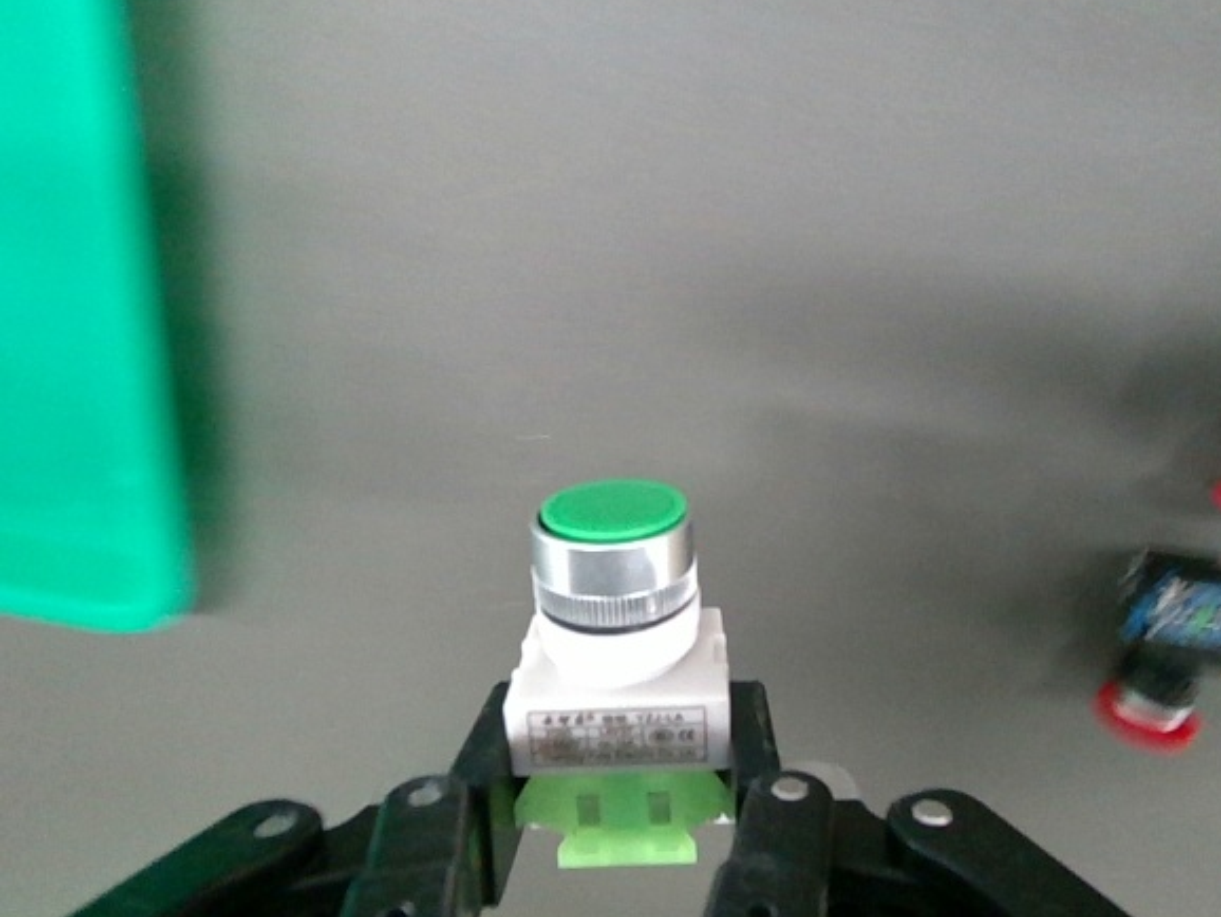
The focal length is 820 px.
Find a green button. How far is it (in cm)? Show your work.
Location: (598, 510)
Endpoints: (541, 511), (685, 511)
Apparent size = 685 − 541 = 144 px
Real size ≈ 2.5 cm
Depth = focal length × real size / apparent size = 820 × 2.5 / 144 = 14.2 cm
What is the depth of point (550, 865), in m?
0.443
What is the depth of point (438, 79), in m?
0.280
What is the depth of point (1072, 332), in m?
0.295
